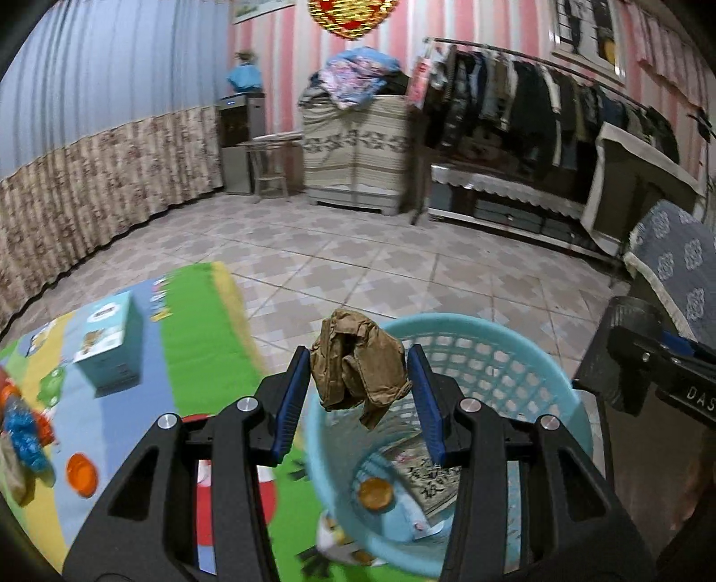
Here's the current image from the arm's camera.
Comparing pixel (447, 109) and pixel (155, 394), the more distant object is pixel (447, 109).
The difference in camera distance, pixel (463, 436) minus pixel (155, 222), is -1.9 m.
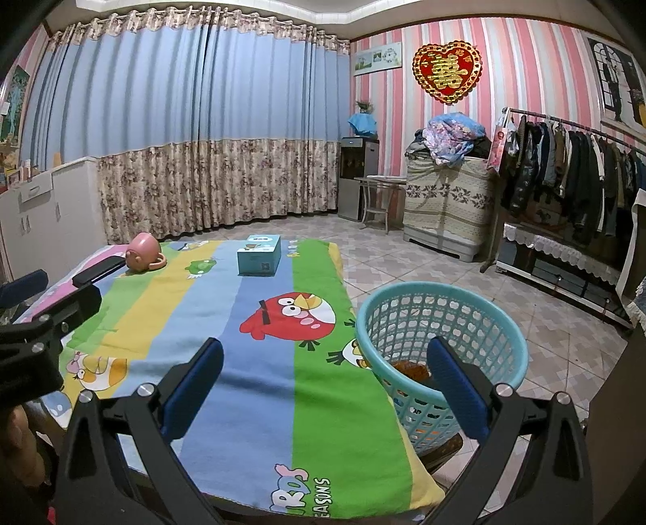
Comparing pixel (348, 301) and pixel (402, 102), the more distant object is pixel (402, 102).
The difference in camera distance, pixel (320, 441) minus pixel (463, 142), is -1.5 m.
